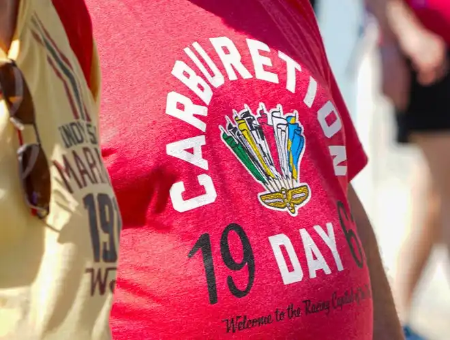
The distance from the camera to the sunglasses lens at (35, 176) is 1.27 m.
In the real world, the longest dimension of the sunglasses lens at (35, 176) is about 0.06 m.
